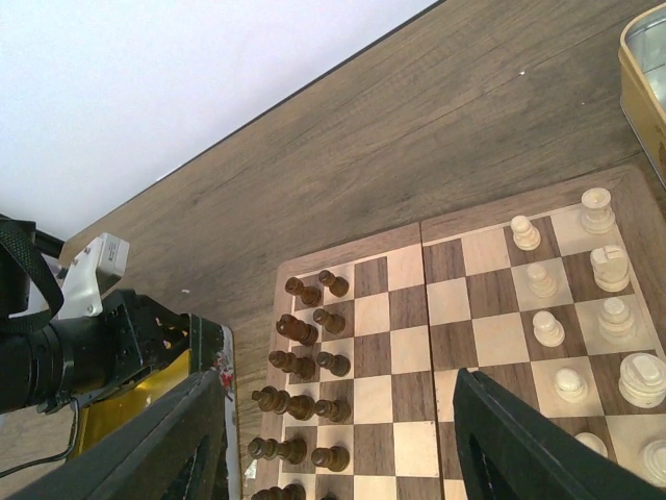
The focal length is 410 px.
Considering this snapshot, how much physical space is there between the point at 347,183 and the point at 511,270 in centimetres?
20.4

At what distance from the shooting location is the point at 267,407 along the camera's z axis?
0.267 metres

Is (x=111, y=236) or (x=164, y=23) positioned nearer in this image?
(x=111, y=236)

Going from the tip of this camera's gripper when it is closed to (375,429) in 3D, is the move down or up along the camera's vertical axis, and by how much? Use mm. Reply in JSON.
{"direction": "down", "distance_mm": 84}

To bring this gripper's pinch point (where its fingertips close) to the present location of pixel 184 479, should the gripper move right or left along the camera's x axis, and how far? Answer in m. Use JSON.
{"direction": "left", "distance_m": 0.030}

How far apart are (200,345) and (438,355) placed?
21.5 centimetres

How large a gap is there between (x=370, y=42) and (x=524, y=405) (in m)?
0.555

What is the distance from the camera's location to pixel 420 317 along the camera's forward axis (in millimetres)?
283

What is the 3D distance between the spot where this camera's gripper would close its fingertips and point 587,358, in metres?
0.188

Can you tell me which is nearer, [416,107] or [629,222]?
[629,222]

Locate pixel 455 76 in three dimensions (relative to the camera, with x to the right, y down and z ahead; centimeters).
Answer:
(12.4, -17.3, 40.3)

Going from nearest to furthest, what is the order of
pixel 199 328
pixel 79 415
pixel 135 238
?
pixel 199 328, pixel 79 415, pixel 135 238

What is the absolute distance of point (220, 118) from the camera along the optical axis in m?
0.615

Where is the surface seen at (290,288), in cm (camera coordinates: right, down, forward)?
(-3.2, 3.0, 32.3)

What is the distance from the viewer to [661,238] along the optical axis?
0.739ft

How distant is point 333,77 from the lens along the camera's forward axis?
52.0cm

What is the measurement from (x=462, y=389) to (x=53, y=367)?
28.0cm

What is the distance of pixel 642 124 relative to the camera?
262 mm

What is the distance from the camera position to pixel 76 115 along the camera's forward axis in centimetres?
58.8

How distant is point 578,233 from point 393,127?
0.223 metres

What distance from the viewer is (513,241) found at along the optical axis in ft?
0.888

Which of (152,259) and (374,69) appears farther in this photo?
(152,259)

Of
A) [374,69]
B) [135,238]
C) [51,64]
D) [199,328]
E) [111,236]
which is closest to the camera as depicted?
[111,236]

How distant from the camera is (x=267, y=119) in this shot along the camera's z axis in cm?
56.5

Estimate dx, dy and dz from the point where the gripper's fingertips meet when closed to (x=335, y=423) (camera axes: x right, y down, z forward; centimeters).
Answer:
(0.2, 8.7, 18.9)

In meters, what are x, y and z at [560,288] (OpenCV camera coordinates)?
(0.138, 0.023, 0.243)
